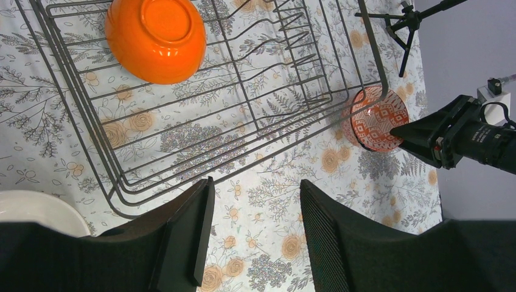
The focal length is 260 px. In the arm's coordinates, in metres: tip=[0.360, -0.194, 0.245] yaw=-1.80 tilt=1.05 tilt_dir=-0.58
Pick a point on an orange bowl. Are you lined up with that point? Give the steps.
Orange bowl: pixel (154, 27)
Going straight down, the gripper lands at: (168, 173)
Gap right in the picture ≈ -0.035 m
Gap up in the picture ≈ 0.154 m
Picture right, in the arm's axes = (cos(yaw), sin(yaw)) = (cos(-1.80), sin(-1.80)) = (-0.227, -0.974)
Picture up, in the arm's axes = (-sin(yaw), cos(yaw)) = (0.974, -0.227)
Move = gap right · picture right + gap up · picture up = -0.035 · (-0.227, -0.974) + 0.154 · (0.974, -0.227) = (0.158, -0.001) m
Goal = tip + move = (0.360, -0.194) + (0.158, -0.001) = (0.518, -0.195) m
Length of the move = √(0.158² + (-0.001)²) = 0.158 m
Lined up (within 0.02 m)? 0.158 ≥ 0.02, so no
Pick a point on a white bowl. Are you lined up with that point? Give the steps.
White bowl: pixel (27, 206)
Going straight down, the gripper lands at: (168, 173)
Gap right in the picture ≈ -0.141 m
Gap up in the picture ≈ -0.031 m
Picture right, in the arm's axes = (cos(yaw), sin(yaw)) = (cos(-1.80), sin(-1.80)) = (-0.227, -0.974)
Picture up, in the arm's axes = (-sin(yaw), cos(yaw)) = (0.974, -0.227)
Move = gap right · picture right + gap up · picture up = -0.141 · (-0.227, -0.974) + (-0.031) · (0.974, -0.227) = (0.002, 0.144) m
Goal = tip + move = (0.360, -0.194) + (0.002, 0.144) = (0.362, -0.050) m
Length of the move = √(0.002² + 0.144²) = 0.144 m
Lined up (within 0.02 m)? 0.144 ≥ 0.02, so no
